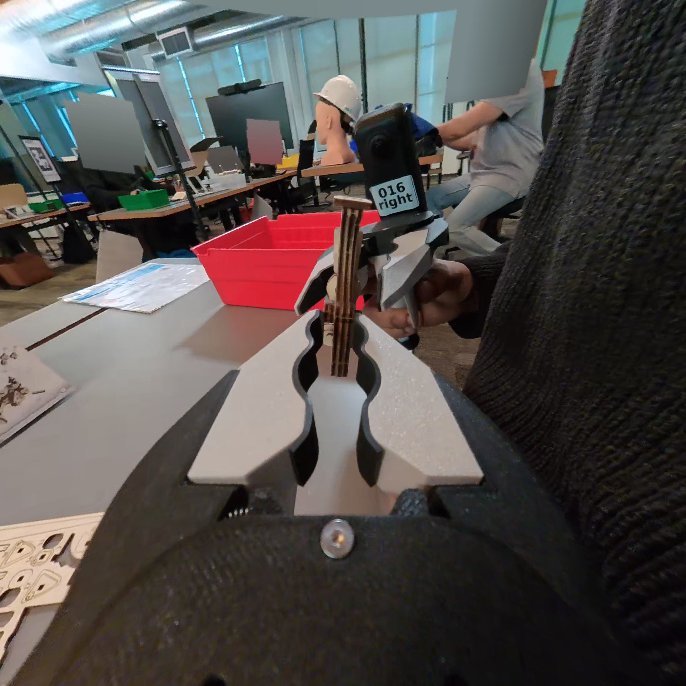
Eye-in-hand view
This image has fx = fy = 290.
Q: How far off is pixel <452, 233> from whoever took this picture? Report lengths in feet. Round it. Digits only.
A: 6
Q: How far off is pixel <316, 197> from whoever took this picture? Report lengths in feet. Round it. Digits only.
A: 13
Q: How far off is pixel <246, 219> from whoever took this picture? Report lengths in feet. Round it. Digits only.
A: 12
Q: How far off is pixel <55, 37> from whoever took this picture? Report lengths in feet. Round it. Digits only.
A: 16
Q: How far off is pixel <396, 64> from whoever took this picture? Report lengths in feet. Round it. Digits only.
A: 16
Q: How far off is pixel <392, 65> from whoever took this picture? Report lengths in feet. Round it. Digits only.
A: 16
